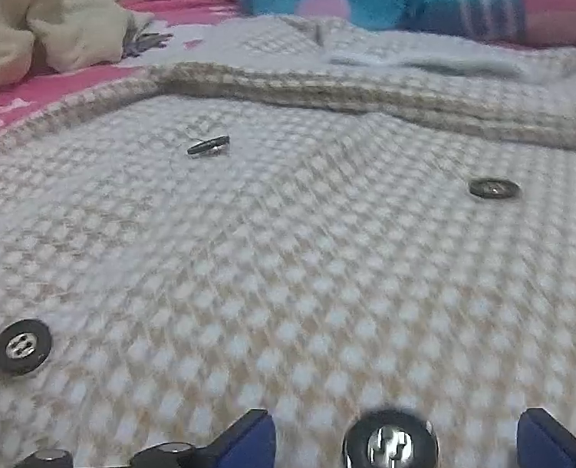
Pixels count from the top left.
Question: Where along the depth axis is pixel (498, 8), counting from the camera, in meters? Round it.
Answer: Roughly 0.57 m.

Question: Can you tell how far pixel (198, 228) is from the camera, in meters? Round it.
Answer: Roughly 0.26 m.

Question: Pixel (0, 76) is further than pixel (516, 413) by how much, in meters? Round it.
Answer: Roughly 0.38 m.

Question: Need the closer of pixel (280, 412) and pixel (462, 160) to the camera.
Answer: Pixel (280, 412).

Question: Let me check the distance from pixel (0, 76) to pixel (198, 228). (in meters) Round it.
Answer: Roughly 0.42 m.

